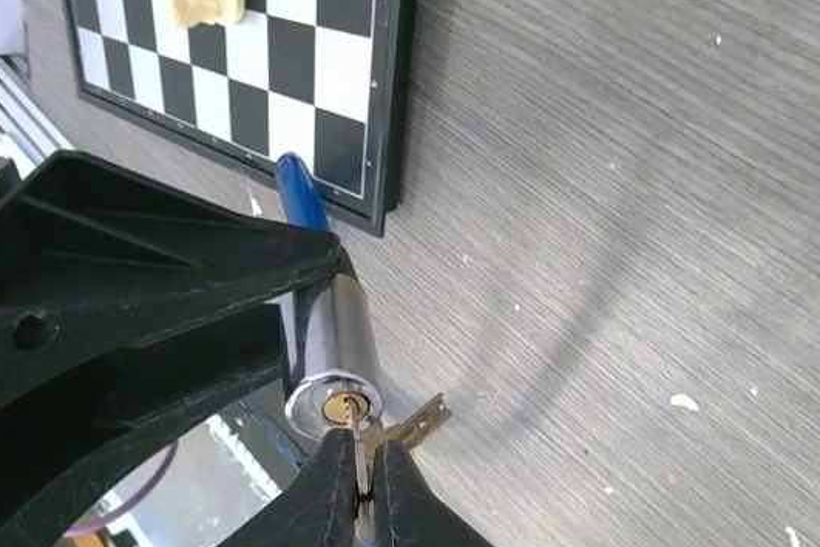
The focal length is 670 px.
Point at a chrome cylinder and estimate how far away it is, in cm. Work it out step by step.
Pixel: (332, 362)
Endpoints: (284, 361), (376, 350)
Size in the image = sqrt((376 - 284)^2 + (361 - 350)^2) = 93 px
Actual size ≈ 2.3 cm
Depth = focal length * actual size / size in the image = 670 * 2.3 / 93 = 16.6 cm
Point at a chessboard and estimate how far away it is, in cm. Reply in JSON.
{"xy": [277, 84], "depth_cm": 33.6}
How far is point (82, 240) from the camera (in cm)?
16.6
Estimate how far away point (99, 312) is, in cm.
14.6
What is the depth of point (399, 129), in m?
0.31
